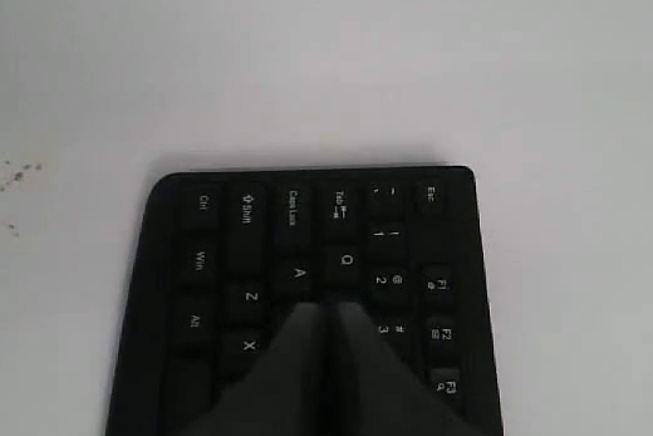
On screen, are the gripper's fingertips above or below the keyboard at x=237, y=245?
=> below
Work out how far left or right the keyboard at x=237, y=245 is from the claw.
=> 3.3 cm left
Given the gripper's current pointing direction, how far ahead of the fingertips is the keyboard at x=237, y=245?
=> 12.7 cm
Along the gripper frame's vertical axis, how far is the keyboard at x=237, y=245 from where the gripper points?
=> 2.8 cm down
